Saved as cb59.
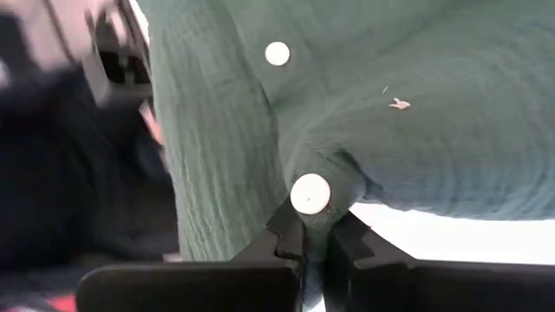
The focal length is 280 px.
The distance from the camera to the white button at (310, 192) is 8.2 centimetres.
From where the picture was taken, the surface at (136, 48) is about 25.2 centimetres away.
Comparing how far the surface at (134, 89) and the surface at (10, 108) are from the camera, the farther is the surface at (10, 108).
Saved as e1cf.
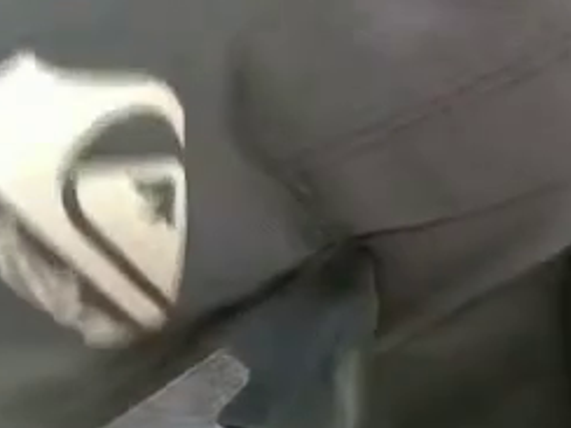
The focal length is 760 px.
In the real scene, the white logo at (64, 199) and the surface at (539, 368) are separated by 6.8 centimetres, point to point.
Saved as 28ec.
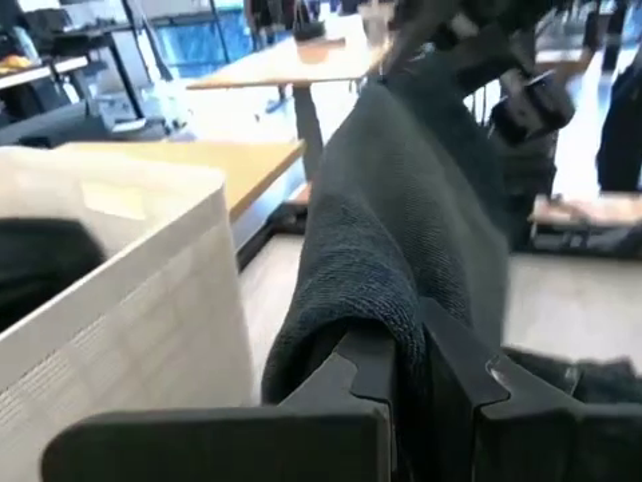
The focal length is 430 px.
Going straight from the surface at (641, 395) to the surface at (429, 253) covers 34.1 centimetres.
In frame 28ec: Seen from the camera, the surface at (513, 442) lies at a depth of 4.5 centimetres.
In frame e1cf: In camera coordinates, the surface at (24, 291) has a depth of 10.4 centimetres.
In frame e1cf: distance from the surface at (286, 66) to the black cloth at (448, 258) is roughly 3.2 centimetres
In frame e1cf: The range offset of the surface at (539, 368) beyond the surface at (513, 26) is 2.1 centimetres.
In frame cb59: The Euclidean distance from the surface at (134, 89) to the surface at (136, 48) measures 4.1 centimetres.
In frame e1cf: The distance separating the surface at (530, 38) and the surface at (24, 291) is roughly 7.2 centimetres.
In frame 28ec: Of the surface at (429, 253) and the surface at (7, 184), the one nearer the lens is the surface at (429, 253).
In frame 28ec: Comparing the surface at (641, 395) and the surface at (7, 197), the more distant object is the surface at (7, 197).
